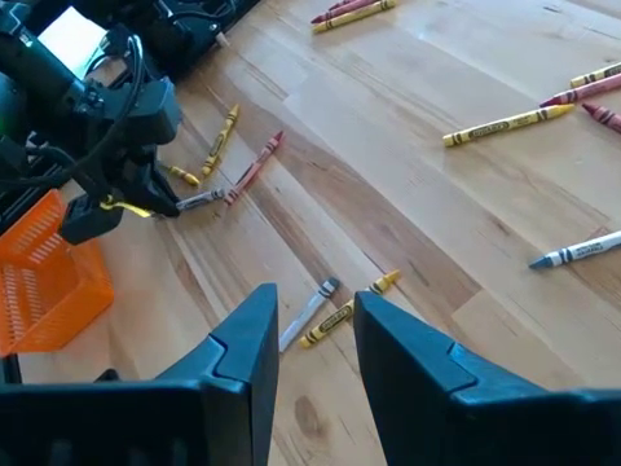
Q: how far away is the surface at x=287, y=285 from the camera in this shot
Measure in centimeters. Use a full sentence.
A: The camera sees the surface at x=287, y=285 at a depth of 35.2 centimeters.
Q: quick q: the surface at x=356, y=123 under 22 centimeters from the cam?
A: Nope.
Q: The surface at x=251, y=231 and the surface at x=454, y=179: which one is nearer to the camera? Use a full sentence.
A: Between the surface at x=251, y=231 and the surface at x=454, y=179, the one that comes first in depth is the surface at x=454, y=179.
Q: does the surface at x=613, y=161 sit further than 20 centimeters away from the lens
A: Yep.
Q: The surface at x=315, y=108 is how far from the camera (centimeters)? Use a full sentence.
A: Looking through the camera, the surface at x=315, y=108 is about 42.4 centimeters away.
